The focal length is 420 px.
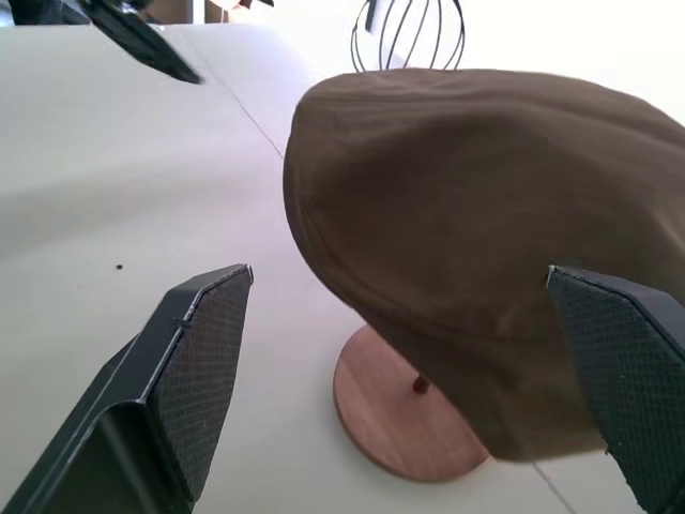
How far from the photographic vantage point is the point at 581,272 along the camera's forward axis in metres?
0.10

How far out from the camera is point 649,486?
0.07 meters

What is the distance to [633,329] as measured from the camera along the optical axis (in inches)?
2.87

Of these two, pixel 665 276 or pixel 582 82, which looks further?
pixel 582 82

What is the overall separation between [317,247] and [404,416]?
214 mm

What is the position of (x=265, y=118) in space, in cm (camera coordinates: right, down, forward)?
(-10.6, -20.4, 62.3)

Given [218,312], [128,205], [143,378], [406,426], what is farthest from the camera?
[128,205]

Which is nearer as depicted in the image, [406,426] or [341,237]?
[341,237]

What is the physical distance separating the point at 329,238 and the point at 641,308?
0.12 meters

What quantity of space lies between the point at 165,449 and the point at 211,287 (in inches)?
1.19

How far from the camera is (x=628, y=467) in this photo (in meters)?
0.07

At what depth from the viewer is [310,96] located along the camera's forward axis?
19.3 cm

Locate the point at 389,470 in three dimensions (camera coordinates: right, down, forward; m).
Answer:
(0.038, 0.158, 0.310)

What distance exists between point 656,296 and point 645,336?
0.01 meters

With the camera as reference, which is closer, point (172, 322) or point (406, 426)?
point (172, 322)

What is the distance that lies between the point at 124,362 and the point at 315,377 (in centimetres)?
30.5

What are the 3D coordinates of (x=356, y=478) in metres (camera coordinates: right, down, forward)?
(0.014, 0.162, 0.306)

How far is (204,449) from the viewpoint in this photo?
7.4 cm

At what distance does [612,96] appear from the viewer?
0.554 ft

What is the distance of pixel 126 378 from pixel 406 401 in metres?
0.32

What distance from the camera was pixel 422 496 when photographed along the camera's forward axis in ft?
1.00

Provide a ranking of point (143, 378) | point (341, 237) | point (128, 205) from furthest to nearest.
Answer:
point (128, 205) → point (341, 237) → point (143, 378)

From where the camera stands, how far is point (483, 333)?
5.76 inches
